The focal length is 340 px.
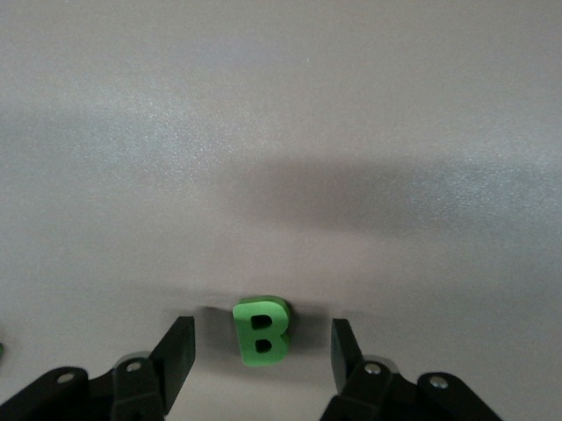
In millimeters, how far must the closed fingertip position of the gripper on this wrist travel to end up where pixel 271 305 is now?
23

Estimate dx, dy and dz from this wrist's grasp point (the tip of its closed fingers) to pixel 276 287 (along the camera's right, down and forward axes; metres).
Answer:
(0.007, -0.027, -0.002)

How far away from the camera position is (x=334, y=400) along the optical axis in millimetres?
90

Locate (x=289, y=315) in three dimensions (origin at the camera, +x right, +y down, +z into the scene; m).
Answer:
(0.003, 0.048, 0.160)

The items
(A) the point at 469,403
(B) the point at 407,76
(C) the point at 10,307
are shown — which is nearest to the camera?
(A) the point at 469,403

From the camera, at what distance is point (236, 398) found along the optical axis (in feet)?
0.563

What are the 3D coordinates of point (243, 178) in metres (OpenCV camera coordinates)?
(-0.018, -0.016, 0.156)

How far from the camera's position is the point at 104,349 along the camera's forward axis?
6.71 inches

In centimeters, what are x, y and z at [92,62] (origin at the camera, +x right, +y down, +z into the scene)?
(-8.6, -6.8, 15.1)

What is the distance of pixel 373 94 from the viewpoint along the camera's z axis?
0.488 ft

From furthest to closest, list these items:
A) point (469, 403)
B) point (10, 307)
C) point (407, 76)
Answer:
point (10, 307) > point (407, 76) > point (469, 403)

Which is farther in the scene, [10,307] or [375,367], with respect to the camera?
[10,307]

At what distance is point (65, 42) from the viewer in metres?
0.150

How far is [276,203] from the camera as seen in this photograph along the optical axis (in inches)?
6.18

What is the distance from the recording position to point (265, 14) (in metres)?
0.146

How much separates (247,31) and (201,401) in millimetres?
179

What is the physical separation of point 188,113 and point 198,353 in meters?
0.116

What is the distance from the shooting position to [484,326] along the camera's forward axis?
162 mm

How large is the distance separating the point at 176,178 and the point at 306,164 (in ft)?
0.197

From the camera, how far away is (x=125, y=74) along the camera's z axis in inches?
5.95

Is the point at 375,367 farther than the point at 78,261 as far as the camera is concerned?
No

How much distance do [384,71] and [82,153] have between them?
14.2 cm

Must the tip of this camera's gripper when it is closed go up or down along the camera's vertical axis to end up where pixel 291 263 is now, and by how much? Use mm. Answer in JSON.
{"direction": "up", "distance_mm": 39}

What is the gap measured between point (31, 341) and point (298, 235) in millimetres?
146

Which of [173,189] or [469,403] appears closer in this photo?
[469,403]

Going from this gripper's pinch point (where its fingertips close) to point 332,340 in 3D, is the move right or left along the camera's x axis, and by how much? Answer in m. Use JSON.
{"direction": "right", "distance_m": 0.032}
